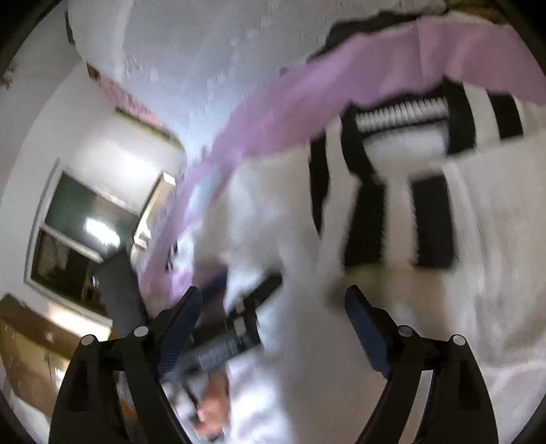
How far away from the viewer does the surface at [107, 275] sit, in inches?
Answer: 4.3 inches
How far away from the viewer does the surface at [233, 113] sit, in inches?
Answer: 23.2 inches
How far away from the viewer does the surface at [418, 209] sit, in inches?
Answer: 4.4 inches
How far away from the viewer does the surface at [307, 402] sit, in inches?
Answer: 4.3 inches
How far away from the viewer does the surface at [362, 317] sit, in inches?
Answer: 3.5 inches
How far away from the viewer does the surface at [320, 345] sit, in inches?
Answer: 5.0 inches
